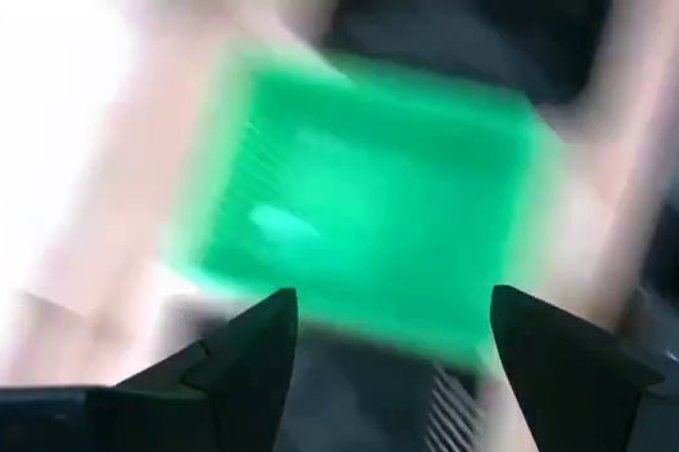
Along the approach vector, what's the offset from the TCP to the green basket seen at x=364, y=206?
6.0 in
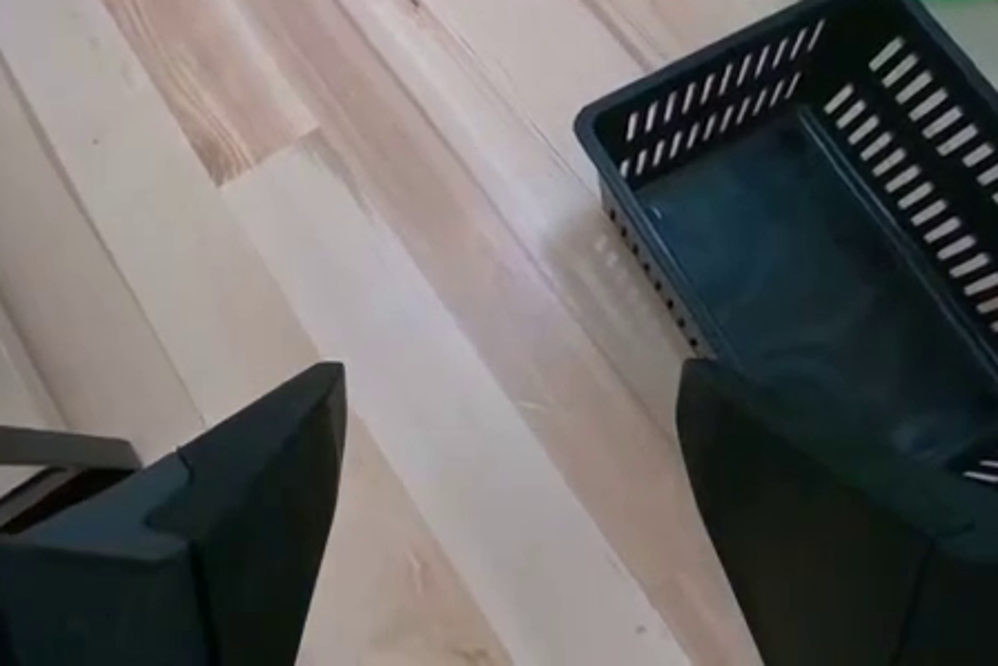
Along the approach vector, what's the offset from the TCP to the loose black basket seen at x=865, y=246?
5.4 in
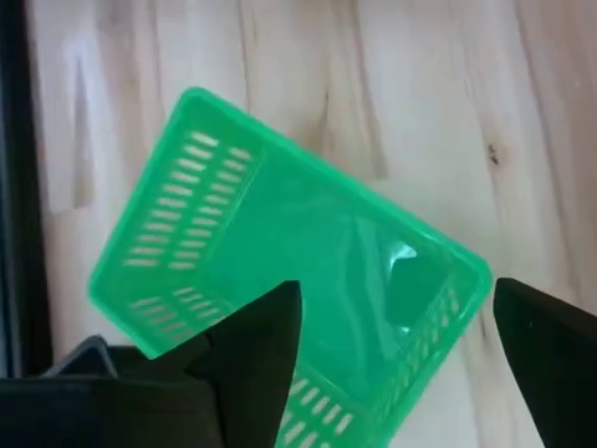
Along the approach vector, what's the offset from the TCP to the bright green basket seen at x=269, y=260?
4.1 in
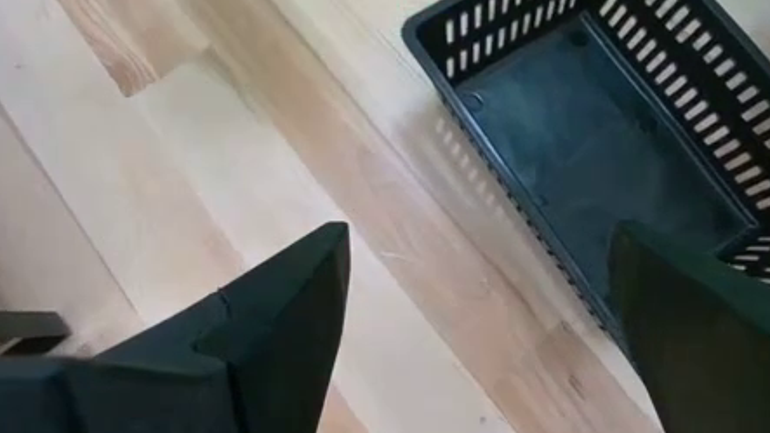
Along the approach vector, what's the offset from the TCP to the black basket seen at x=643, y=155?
5.5 in
